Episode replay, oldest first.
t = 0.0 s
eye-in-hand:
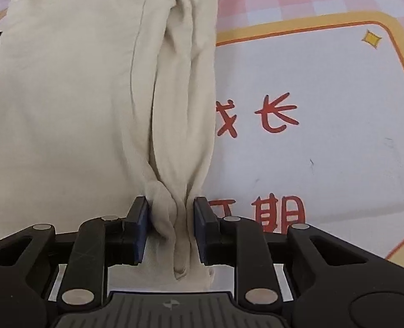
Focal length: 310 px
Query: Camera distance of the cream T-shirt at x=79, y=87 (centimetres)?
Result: 19.5
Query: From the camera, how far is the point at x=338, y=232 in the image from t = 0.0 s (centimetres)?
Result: 14.9
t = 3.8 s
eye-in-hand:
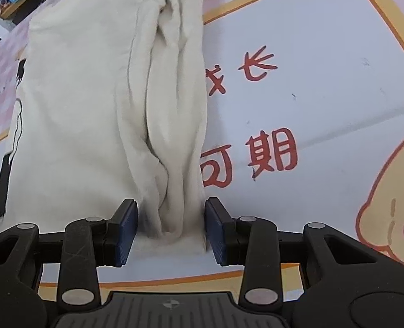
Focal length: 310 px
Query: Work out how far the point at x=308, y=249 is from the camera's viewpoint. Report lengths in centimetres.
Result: 8.4
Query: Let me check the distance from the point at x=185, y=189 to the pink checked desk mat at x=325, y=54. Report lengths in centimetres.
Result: 11.7
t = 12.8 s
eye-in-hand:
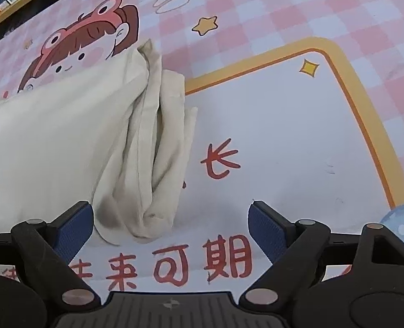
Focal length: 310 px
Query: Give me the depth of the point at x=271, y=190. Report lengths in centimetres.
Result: 18.3
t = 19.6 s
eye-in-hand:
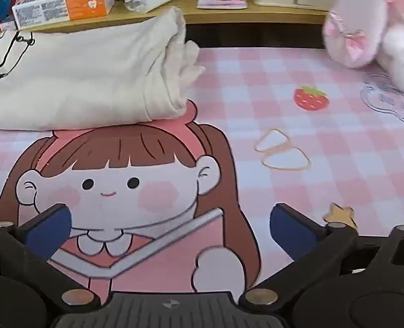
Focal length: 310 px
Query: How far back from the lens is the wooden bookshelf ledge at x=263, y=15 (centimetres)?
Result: 36.5
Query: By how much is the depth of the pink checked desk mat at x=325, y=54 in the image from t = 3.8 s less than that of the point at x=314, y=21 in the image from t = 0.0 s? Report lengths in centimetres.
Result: 2.8
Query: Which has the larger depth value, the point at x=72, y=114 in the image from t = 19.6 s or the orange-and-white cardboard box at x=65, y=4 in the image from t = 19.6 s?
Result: orange-and-white cardboard box at x=65, y=4 in the image from t = 19.6 s
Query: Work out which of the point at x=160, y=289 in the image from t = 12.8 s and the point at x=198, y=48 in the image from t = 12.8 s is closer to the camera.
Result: point at x=160, y=289 in the image from t = 12.8 s
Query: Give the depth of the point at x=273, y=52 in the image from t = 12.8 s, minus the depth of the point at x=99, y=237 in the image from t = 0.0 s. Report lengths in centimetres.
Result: 14.3
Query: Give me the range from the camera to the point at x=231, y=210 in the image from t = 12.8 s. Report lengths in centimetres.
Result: 18.8
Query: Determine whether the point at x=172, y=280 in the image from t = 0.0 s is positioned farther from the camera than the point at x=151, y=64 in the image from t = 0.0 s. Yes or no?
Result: No
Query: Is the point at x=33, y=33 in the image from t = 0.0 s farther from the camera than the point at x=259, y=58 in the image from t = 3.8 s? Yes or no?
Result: Yes
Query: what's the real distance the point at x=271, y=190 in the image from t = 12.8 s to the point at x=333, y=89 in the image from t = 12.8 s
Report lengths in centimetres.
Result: 8.0
